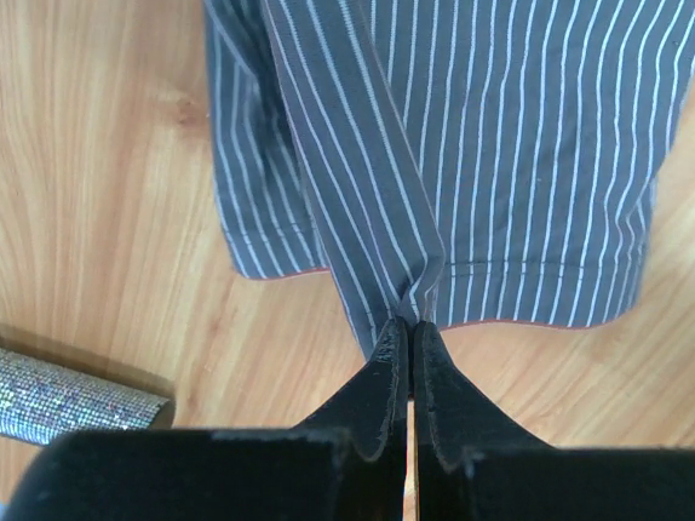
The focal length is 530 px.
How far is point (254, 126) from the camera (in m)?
0.201
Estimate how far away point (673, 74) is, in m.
0.178
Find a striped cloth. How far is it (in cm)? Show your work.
Pixel: (444, 106)
Edge pixels: (214, 163), (661, 163)
Apparent span = 661 - 214 = 447 px
Real span ≈ 17.0 cm
Depth = focal length · real span / apparent span = 530 · 17.0 / 447 = 20.2 cm
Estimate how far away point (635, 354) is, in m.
0.237
